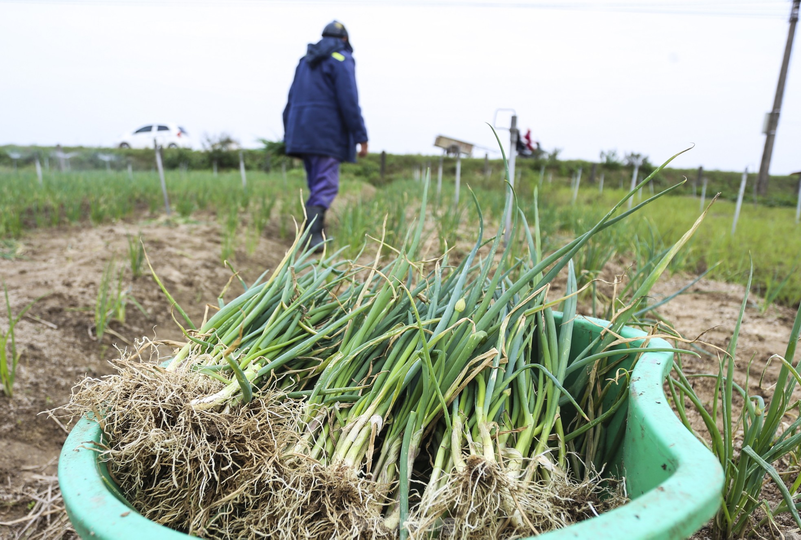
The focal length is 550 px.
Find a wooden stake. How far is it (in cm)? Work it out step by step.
Pixel: (162, 177)
Opposite edges: (155, 139), (169, 216)
Apparent size = √((169 − 155)² + (216 − 139)²) = 78 px
Physical size ≈ 70.2 cm
Distance from the camera = focal length × physical size ÷ apparent size = 550 × 70.2 ÷ 78 = 495.0 cm
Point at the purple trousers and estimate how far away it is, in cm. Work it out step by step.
Pixel: (322, 179)
Opposite edges: (320, 155), (324, 208)
Apparent size = √((324 − 320)² + (208 − 155)²) = 53 px
Physical size ≈ 38.9 cm
Distance from the camera = focal length × physical size ÷ apparent size = 550 × 38.9 ÷ 53 = 403.7 cm
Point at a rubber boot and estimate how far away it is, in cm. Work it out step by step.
Pixel: (315, 226)
Opposite edges: (314, 205), (317, 252)
Apparent size = √((317 − 314)² + (252 − 205)²) = 47 px
Physical size ≈ 34.7 cm
Distance from the camera = focal length × physical size ÷ apparent size = 550 × 34.7 ÷ 47 = 406.1 cm
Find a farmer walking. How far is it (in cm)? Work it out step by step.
Pixel: (324, 120)
Opposite edges: (319, 250), (331, 23)
Apparent size = √((331 − 319)² + (250 − 23)²) = 227 px
Physical size ≈ 166.7 cm
Distance from the camera = focal length × physical size ÷ apparent size = 550 × 166.7 ÷ 227 = 403.9 cm
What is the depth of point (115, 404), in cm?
120.8
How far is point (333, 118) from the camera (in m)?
4.018
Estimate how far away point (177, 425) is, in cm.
117.6
